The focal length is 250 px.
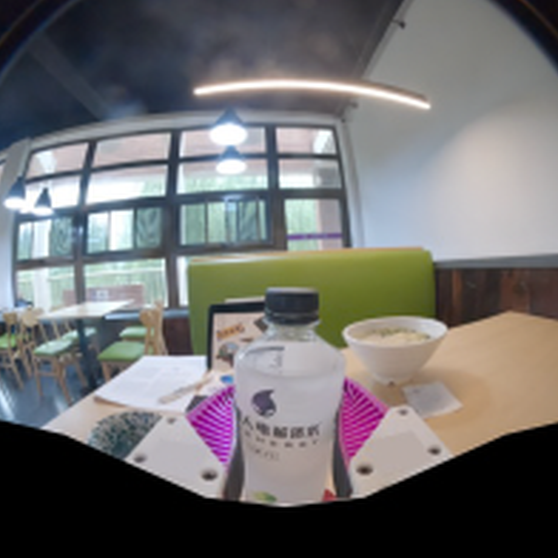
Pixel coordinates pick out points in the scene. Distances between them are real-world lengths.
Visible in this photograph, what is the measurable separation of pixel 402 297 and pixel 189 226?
263.6cm

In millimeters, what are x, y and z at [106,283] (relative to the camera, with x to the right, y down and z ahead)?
(-2273, 52, 2699)

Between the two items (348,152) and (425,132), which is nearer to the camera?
(425,132)

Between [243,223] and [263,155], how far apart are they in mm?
1014

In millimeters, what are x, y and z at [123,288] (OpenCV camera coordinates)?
(-2016, 125, 2774)

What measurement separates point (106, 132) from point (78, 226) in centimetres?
138.7

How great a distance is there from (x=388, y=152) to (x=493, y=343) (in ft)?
6.923

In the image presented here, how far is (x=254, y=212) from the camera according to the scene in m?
3.113

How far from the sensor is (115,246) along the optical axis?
2712 mm

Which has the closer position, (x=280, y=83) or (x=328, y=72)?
(x=280, y=83)

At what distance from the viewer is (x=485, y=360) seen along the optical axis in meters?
0.381

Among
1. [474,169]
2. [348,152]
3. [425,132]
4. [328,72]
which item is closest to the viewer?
[474,169]

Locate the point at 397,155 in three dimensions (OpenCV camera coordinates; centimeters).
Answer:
(104.2, -110.7, 183.2)

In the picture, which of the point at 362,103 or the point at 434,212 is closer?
the point at 434,212

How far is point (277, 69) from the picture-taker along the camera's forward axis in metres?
2.136

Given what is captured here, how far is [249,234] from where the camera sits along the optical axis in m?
3.111

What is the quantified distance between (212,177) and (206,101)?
1.145 meters

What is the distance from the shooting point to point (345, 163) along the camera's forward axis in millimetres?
3092

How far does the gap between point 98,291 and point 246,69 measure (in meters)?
3.363

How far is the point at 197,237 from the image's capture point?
118.10 inches

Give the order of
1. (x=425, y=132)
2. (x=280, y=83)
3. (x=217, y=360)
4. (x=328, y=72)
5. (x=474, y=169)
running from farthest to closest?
(x=328, y=72) > (x=425, y=132) > (x=474, y=169) > (x=280, y=83) > (x=217, y=360)

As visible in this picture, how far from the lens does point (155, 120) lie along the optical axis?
2.537m

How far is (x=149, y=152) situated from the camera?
275.0cm
